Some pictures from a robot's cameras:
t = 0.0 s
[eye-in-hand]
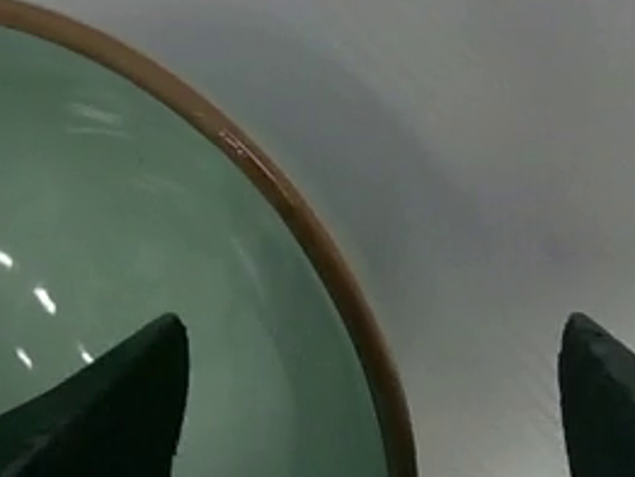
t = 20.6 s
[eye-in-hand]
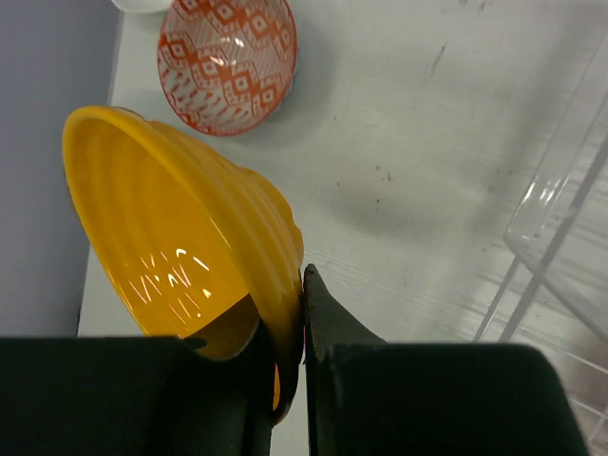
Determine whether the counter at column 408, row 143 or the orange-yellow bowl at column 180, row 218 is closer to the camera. The orange-yellow bowl.
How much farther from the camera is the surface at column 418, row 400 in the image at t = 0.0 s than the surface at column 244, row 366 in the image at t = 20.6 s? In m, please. 0.121 m.
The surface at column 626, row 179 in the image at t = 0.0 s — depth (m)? 0.157 m.
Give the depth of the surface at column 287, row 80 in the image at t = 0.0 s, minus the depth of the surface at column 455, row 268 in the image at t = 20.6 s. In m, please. -0.114 m.
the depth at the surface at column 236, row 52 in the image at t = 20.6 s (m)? 0.291 m.
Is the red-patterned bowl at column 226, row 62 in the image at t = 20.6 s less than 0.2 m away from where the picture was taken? No.
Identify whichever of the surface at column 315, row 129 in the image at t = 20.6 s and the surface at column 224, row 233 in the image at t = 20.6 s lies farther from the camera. The surface at column 315, row 129 in the image at t = 20.6 s.
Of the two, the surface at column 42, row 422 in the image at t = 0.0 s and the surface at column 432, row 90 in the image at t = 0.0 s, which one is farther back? The surface at column 432, row 90 in the image at t = 0.0 s.
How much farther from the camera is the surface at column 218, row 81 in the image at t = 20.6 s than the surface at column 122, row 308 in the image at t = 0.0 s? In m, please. 0.123 m.
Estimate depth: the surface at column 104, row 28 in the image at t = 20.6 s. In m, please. 0.393 m.
